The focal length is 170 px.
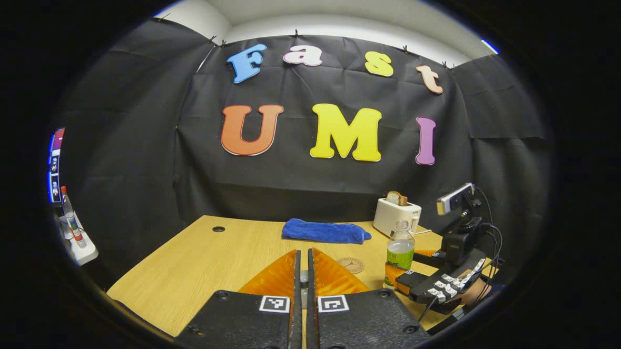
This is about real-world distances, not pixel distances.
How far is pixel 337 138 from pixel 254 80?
59.3 centimetres

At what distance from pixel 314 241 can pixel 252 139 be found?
567mm

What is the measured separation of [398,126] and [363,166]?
0.312 metres

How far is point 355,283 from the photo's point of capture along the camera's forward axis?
7.6 centimetres

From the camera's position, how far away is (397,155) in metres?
0.738

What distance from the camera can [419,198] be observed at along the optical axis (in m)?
0.751

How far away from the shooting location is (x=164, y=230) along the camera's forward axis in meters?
0.556

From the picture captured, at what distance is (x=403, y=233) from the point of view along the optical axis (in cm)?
25.5

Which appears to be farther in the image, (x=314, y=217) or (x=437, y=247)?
(x=314, y=217)

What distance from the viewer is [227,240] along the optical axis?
0.489m

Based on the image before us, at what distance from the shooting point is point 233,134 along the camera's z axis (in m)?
0.727

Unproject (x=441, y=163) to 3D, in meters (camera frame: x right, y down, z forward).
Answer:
(0.743, -0.079, 0.745)

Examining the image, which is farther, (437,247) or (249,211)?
(249,211)

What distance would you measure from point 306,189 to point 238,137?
425 mm

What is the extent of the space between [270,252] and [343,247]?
0.814 feet

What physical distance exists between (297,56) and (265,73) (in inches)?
9.27

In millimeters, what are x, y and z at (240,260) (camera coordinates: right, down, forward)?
(-195, 274, 385)

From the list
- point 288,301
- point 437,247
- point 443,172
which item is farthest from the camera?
point 443,172

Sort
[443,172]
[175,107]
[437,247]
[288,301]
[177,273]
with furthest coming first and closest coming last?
[443,172] > [175,107] > [437,247] > [177,273] > [288,301]

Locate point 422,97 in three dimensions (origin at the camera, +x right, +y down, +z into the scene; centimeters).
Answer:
(67.1, -53.3, 74.3)

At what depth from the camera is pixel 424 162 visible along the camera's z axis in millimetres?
732

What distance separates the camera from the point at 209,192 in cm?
71.6

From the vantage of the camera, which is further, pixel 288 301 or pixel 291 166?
pixel 291 166
